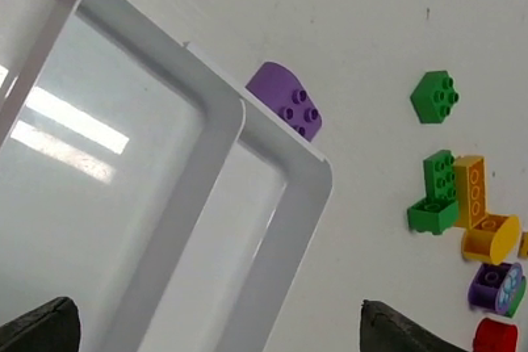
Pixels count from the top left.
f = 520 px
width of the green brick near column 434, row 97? 34 mm
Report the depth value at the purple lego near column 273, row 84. 325 mm
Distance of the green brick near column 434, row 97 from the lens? 427 mm
